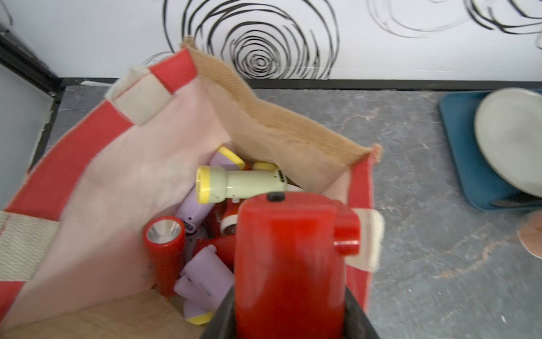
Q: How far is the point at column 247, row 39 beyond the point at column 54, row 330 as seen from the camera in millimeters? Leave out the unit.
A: 230
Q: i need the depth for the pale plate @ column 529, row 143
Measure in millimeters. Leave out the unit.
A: 385
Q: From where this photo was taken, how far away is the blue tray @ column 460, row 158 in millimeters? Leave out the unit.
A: 393
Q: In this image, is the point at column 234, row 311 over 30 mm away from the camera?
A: yes
